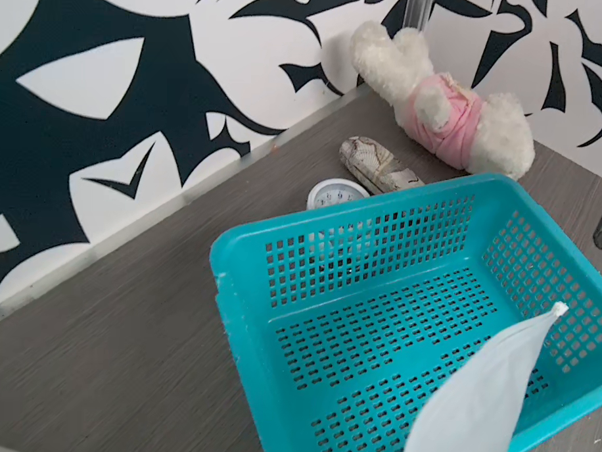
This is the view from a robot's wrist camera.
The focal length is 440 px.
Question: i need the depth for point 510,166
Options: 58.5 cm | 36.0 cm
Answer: 58.5 cm

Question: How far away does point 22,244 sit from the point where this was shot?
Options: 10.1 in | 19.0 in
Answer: 19.0 in

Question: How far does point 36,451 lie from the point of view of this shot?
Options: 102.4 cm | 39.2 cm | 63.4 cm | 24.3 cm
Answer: 39.2 cm

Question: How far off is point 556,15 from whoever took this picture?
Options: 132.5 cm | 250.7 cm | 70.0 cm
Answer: 70.0 cm

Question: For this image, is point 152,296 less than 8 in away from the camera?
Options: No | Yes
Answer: No

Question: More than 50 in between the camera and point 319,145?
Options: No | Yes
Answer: No

